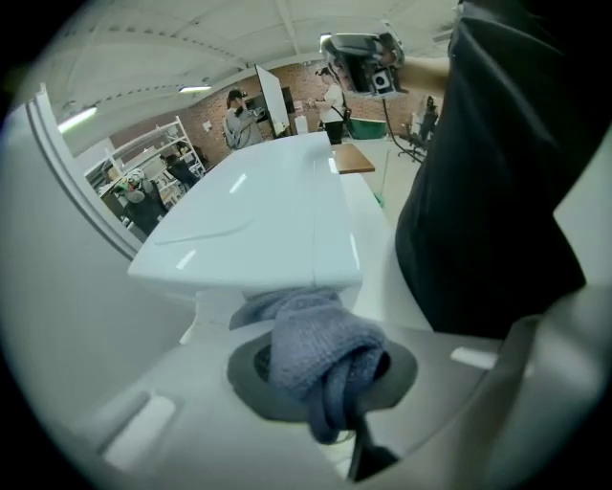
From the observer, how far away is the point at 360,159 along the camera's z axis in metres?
0.82

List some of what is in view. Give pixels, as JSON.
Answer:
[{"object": "grey-blue cloth", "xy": [315, 349]}]

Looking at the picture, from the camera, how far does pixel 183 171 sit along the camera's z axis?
1.51 meters

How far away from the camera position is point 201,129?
3129 millimetres

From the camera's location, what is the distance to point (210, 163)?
3.96 metres
